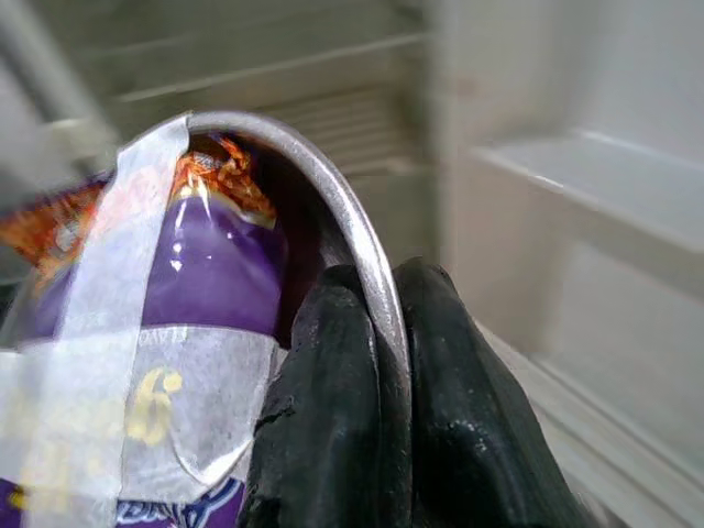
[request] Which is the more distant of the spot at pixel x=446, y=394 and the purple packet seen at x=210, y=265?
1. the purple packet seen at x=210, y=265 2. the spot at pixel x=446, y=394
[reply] 1.
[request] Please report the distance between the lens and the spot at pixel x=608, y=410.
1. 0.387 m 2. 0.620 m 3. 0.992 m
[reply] 1.
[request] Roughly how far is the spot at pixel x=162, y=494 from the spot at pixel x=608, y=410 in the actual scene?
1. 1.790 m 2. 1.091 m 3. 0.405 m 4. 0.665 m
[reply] 3.
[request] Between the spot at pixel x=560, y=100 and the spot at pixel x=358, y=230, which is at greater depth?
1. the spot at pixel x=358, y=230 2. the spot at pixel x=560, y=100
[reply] 2.
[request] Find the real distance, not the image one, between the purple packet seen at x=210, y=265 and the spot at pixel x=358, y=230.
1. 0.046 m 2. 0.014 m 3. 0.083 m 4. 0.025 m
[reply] 1.
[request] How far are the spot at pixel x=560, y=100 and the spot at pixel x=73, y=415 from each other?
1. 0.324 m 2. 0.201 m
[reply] 1.
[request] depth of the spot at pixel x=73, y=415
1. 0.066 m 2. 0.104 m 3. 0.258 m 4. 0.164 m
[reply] 2.
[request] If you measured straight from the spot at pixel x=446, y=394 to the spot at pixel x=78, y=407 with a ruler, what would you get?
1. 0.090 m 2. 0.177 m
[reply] 1.
